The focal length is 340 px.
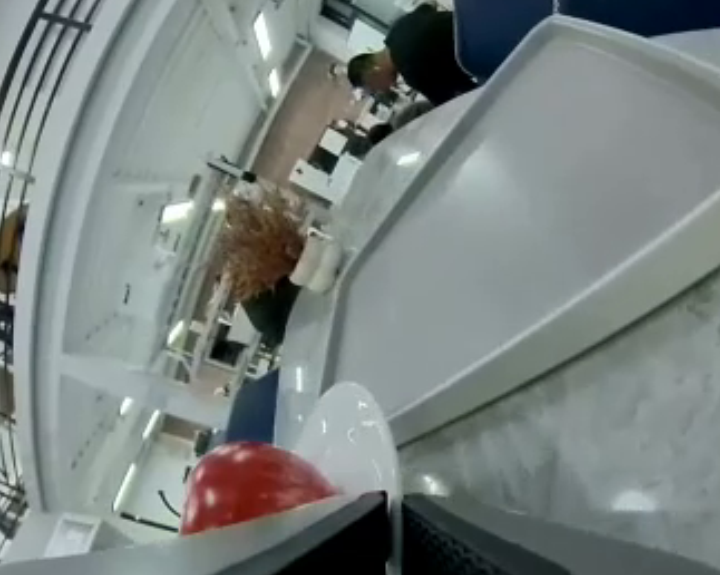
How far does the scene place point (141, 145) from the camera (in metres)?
3.207

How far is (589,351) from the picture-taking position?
0.409 feet

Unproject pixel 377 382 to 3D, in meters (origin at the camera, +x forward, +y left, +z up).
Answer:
(0.282, -0.015, -0.082)

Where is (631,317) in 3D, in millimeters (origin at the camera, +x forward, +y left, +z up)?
(103, -101, -9)

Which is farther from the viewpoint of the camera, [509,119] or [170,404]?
[170,404]

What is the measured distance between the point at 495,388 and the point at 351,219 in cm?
67.3

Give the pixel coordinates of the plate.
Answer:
(346, 435)

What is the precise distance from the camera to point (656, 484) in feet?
0.243

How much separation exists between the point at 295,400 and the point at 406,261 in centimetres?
38.6

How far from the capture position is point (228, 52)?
3.839 m

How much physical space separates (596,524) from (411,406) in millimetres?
109

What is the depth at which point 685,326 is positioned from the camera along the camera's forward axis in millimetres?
89

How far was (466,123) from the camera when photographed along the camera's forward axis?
0.990ft

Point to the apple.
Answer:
(253,480)

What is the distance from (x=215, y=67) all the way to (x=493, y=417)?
496.2cm

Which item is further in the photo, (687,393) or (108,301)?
(108,301)

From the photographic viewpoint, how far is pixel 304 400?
20.77 inches

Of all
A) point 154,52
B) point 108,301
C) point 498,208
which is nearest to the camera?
point 498,208

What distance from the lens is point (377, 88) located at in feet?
5.195
